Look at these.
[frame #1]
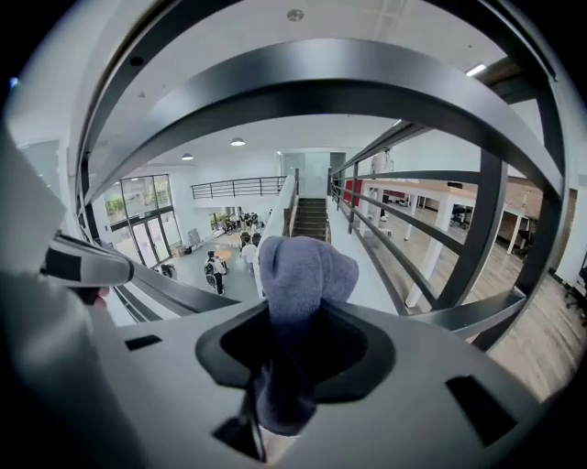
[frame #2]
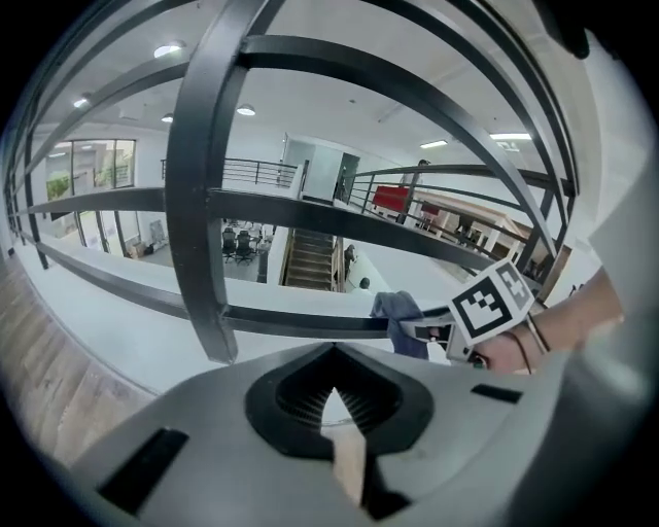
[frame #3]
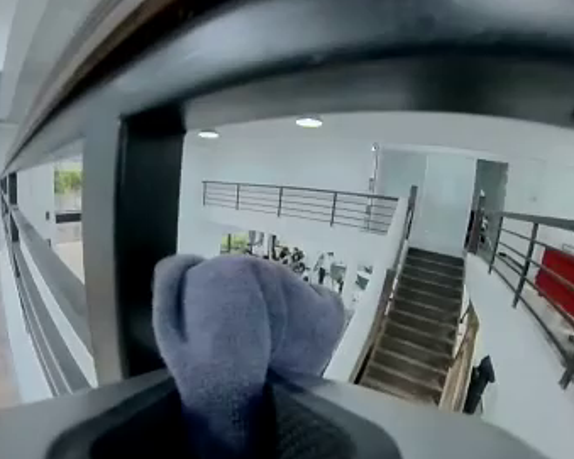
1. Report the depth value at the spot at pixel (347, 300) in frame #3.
approx. 6.22 meters
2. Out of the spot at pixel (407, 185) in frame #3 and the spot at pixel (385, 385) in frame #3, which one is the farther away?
the spot at pixel (407, 185) in frame #3
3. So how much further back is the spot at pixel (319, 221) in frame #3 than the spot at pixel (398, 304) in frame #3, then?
approx. 2.05 meters
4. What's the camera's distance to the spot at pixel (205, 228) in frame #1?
approx. 8.21 meters
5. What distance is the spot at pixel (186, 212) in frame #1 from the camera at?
approx. 6.70 meters
